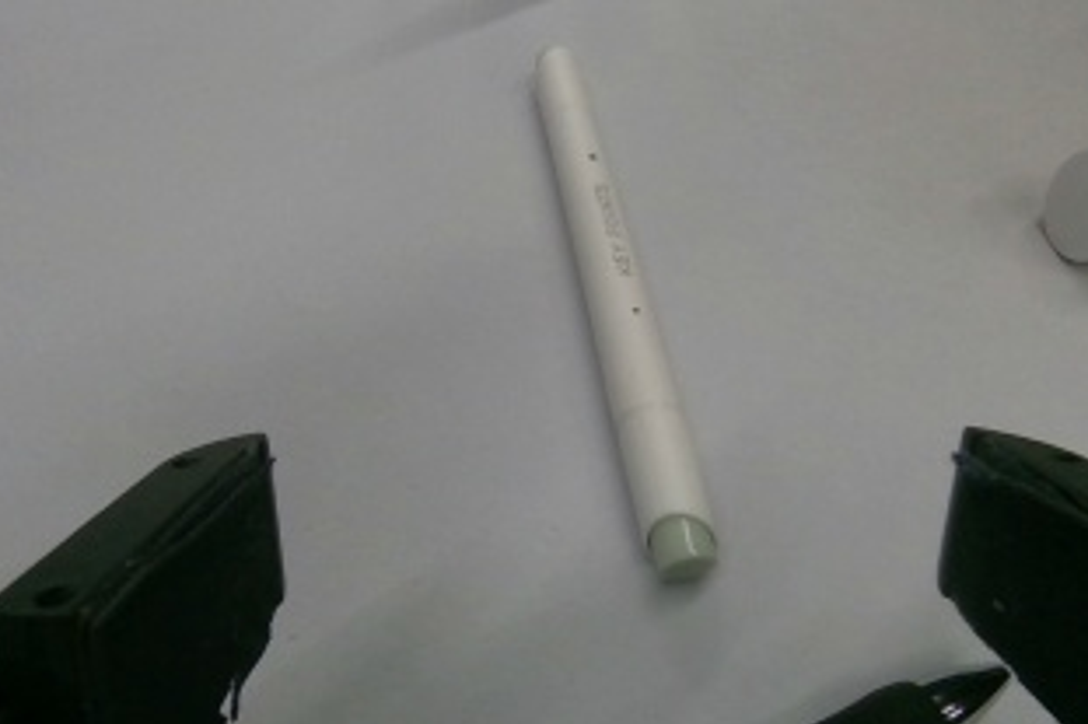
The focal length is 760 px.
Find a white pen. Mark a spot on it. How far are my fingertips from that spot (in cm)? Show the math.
Where the fingertips would meet: at (597, 470), depth ≈ 11.4 cm
White pen: at (659, 452), depth ≈ 13.2 cm
Forward = object depth - fingertip depth = 13.2 - 11.4 = 1.8 cm
Right of the fingertips ≈ 1.2 cm
Down from the fingertips ≈ -0.2 cm
Straight-line distance = √(forward² + right² + down²) = √(1.8² + 1.2² + (-0.2)²) = 2.2 cm
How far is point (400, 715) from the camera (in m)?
0.117
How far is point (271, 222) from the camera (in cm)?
17.6
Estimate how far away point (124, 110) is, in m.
0.197
